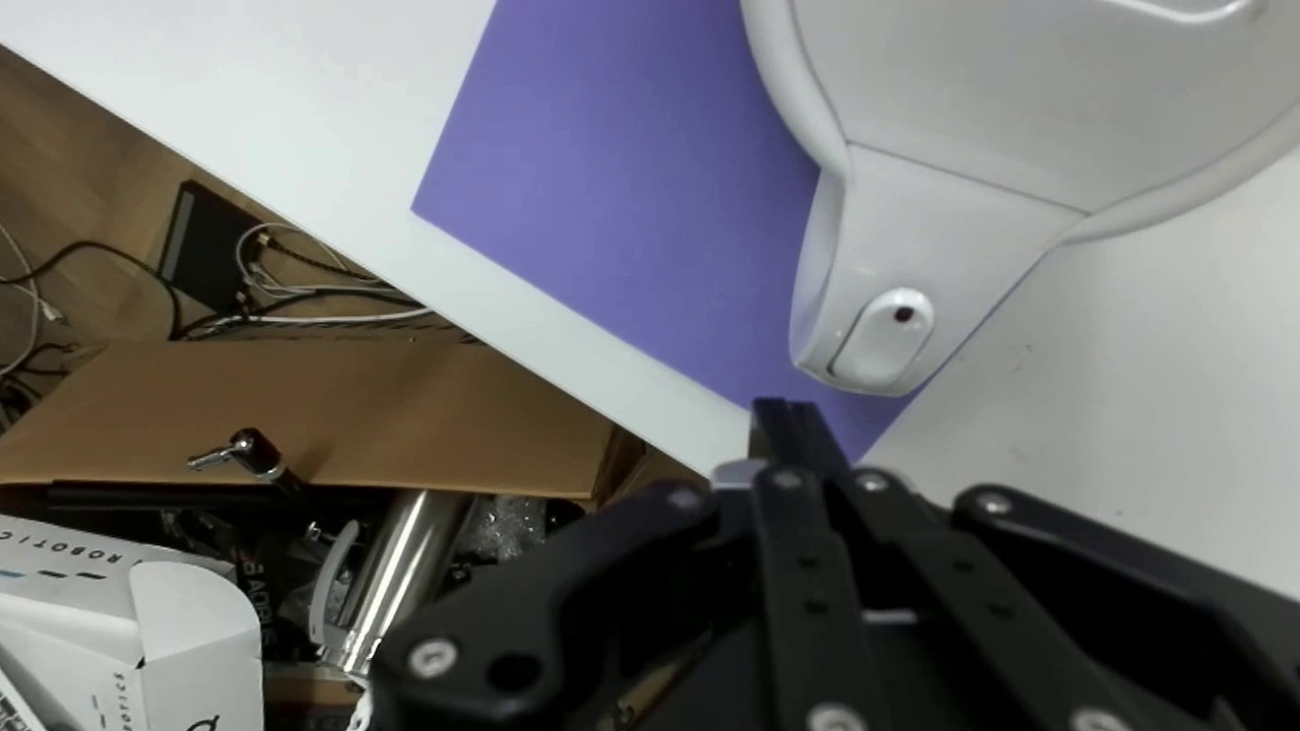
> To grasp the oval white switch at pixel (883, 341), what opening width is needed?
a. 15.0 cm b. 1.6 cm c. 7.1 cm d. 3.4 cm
b.
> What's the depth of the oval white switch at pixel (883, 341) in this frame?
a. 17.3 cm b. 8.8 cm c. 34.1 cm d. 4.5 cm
a.
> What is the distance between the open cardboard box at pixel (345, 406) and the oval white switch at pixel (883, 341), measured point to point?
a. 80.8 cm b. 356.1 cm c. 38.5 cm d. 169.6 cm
a.
